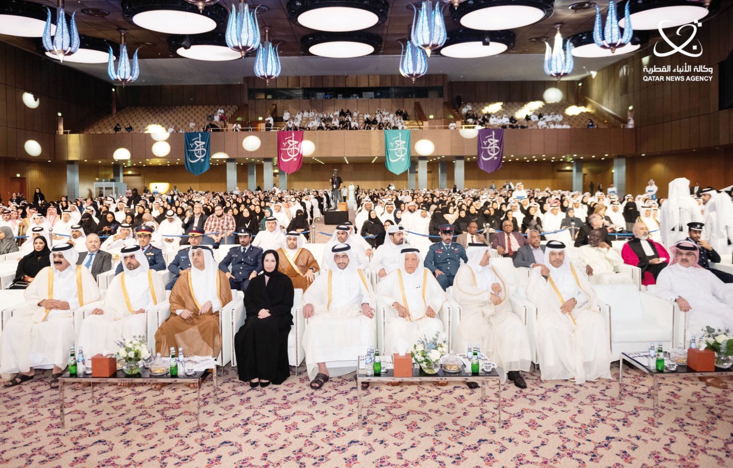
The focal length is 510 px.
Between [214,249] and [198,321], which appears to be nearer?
[198,321]

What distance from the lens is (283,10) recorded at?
50.2ft

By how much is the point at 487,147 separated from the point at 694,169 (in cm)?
836

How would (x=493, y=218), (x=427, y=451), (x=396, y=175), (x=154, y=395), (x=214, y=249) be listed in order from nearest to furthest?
(x=427, y=451) < (x=154, y=395) < (x=214, y=249) < (x=493, y=218) < (x=396, y=175)

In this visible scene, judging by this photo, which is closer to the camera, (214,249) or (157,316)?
(157,316)

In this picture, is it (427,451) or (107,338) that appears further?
(107,338)

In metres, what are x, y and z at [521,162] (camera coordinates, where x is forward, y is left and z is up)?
(28.38, -8.62, 4.01)

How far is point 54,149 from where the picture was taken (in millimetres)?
22875

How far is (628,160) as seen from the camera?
24781 millimetres

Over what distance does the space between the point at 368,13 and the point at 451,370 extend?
12200 mm

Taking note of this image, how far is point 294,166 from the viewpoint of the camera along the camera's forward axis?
20391 mm

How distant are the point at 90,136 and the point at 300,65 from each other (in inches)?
394

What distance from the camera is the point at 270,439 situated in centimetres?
346

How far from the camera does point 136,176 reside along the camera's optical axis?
28.9m

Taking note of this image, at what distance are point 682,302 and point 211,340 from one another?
164 inches

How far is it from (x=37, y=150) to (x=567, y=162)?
86.0ft

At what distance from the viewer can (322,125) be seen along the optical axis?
2267cm

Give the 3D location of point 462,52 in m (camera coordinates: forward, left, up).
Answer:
(18.41, -3.47, 6.57)

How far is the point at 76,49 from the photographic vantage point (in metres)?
11.3

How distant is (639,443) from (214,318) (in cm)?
347

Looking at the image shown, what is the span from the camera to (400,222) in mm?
11289

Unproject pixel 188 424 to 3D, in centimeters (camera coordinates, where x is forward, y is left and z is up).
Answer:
(367, 128, -138)

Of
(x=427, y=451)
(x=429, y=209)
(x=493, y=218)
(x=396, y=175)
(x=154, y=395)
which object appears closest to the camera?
(x=427, y=451)
